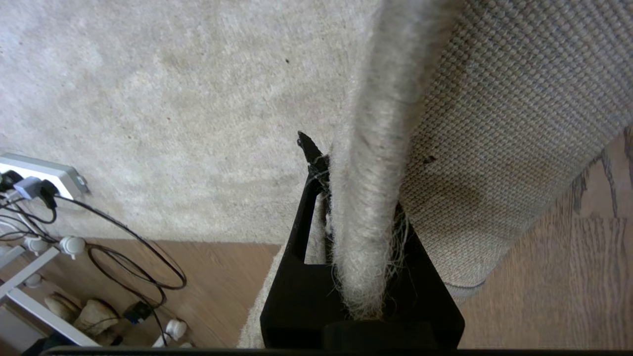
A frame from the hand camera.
1. how far away is the white power strip at pixel (41, 170) from the camera in this shot
(in cm)
The white power strip at pixel (41, 170) sits about 52.9 centimetres away.
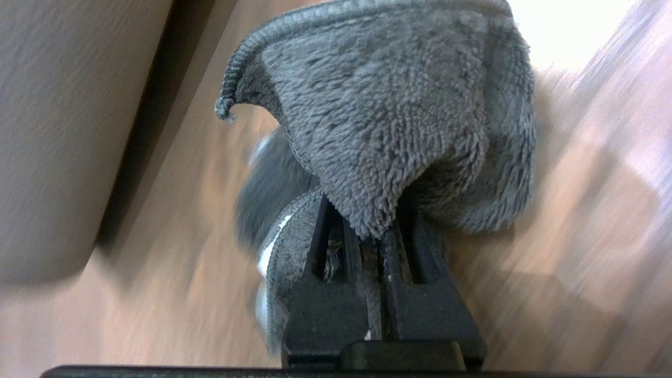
2. how far away is the spot at pixel (180, 197) from the camera in this shot
(in cm)
The spot at pixel (180, 197) sits about 25.3 centimetres away.
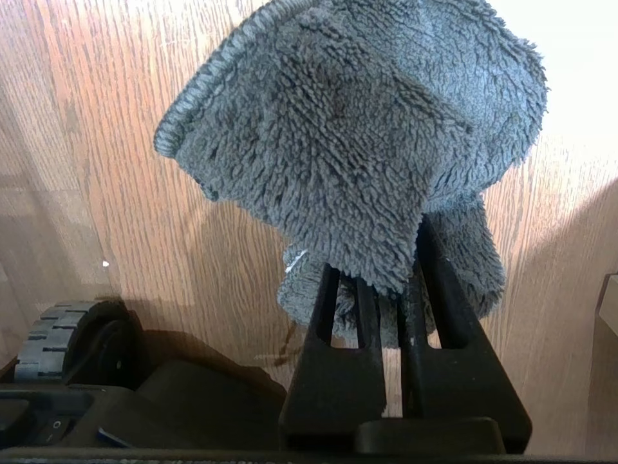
3. how far away is the spot at pixel (19, 37) from the camera in this shot
(in cm)
The spot at pixel (19, 37) sits about 45.0 centimetres away.
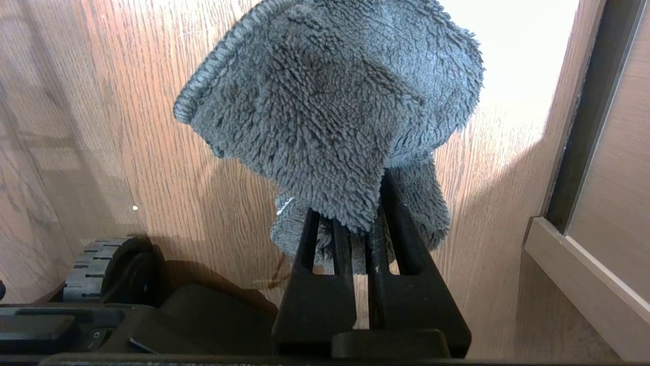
4. how far away is the spot at pixel (513, 70) from the camera in this shot
(in cm)
The spot at pixel (513, 70) sits about 35.4 centimetres away.
